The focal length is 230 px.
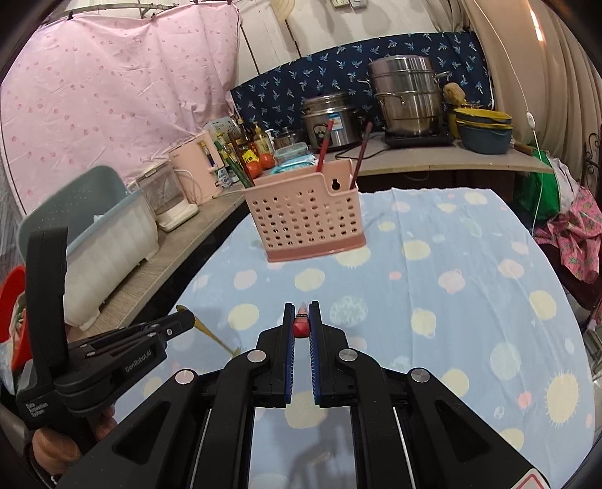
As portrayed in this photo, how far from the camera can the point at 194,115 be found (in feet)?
3.18

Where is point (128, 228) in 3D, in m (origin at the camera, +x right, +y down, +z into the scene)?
(-0.426, -0.059, 0.455)

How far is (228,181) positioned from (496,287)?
1.00 metres

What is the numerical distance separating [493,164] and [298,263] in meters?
0.66

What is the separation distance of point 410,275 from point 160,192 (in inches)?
29.97

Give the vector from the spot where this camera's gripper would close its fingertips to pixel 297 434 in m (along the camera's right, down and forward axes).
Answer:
(-0.007, 0.147, 0.055)

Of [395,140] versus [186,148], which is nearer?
[186,148]

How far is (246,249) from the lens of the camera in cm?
49.4

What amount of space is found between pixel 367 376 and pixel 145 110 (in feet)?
3.59

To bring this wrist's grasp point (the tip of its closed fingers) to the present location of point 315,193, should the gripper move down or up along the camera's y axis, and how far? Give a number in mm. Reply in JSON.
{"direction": "up", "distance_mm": 129}

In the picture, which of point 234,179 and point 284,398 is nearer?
point 284,398

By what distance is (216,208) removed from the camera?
27.01 inches

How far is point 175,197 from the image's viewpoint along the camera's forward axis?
704mm

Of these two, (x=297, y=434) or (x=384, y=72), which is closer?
(x=297, y=434)

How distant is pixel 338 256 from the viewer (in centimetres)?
39.7

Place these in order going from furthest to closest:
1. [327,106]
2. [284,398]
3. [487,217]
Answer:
[327,106]
[487,217]
[284,398]

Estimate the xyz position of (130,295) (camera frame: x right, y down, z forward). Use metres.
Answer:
(-0.381, 0.094, 0.409)

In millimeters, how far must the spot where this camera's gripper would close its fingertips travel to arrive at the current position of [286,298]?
224

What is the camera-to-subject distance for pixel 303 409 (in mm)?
206

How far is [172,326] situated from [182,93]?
4.012 feet

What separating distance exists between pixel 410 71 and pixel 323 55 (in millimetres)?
554

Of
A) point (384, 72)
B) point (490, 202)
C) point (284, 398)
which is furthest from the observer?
point (384, 72)

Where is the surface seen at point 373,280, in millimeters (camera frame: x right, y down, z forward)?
(103, 41, 330)

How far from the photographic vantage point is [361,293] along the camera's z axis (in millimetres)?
315

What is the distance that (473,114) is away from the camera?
0.50 meters

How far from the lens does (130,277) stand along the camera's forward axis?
48.8 cm

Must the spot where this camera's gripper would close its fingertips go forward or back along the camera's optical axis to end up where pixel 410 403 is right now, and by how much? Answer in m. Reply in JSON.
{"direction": "back", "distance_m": 0.074}
